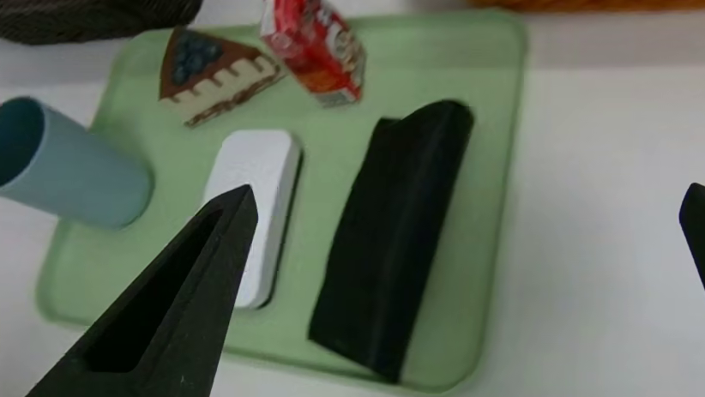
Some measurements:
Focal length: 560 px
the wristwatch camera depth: No wristwatch in this image.
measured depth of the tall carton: 37 cm.
